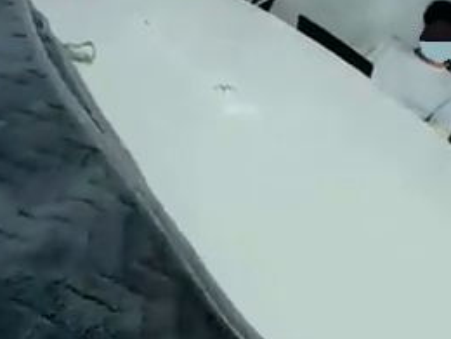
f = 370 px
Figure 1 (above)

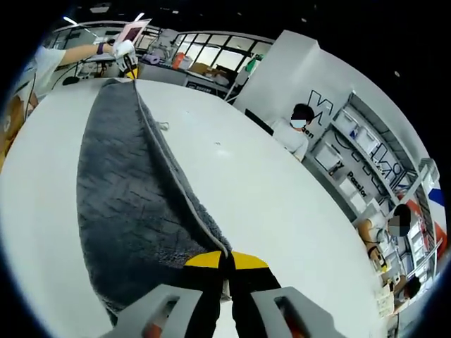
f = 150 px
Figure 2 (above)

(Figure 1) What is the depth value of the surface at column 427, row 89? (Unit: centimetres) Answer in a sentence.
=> It's 124.4cm away.
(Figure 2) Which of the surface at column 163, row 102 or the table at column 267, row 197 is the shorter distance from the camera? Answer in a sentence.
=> I'd say the table at column 267, row 197.
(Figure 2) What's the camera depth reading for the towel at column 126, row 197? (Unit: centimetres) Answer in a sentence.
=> The towel at column 126, row 197 sits about 14.8cm away.
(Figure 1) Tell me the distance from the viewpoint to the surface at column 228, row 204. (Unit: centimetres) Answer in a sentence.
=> That's 22.8cm.
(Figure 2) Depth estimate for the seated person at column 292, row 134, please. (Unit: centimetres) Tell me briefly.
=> Roughly 132.8cm from the viewpoint.
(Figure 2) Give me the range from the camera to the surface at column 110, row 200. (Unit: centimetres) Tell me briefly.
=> Close to 13.2cm.
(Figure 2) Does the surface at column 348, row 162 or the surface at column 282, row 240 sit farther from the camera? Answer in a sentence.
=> The surface at column 348, row 162 is deeper.
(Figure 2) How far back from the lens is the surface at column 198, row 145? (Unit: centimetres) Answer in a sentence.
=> It's 35.5cm away.
